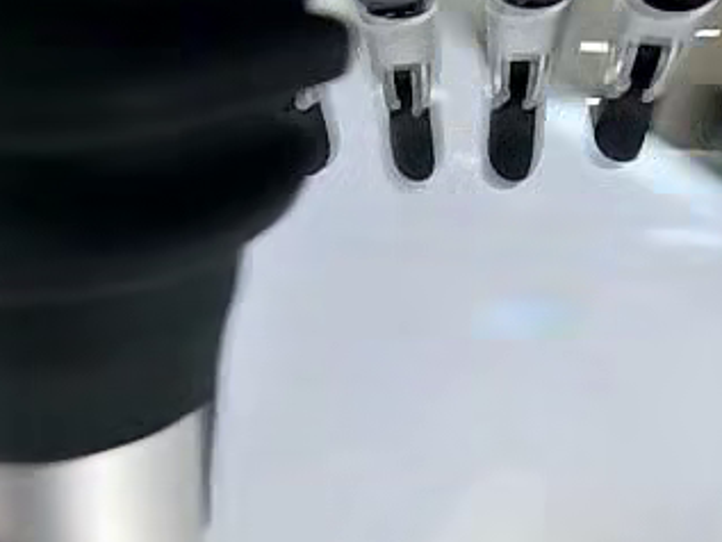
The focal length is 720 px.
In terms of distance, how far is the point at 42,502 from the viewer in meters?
0.083

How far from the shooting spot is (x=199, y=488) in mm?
103

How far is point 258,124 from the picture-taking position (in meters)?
0.079

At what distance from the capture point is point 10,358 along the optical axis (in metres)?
0.075

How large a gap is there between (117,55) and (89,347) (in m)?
0.036

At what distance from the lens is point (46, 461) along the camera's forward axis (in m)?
0.081

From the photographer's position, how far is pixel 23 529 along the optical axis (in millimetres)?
85

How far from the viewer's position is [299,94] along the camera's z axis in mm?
67

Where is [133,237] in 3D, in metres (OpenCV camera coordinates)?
(-0.022, -0.003, 0.073)

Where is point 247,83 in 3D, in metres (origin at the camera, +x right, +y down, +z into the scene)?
(-0.008, -0.014, 0.057)

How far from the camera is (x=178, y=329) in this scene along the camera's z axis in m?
0.084

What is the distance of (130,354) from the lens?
81mm

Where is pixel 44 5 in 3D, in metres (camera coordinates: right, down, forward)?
(-0.019, -0.016, 0.047)
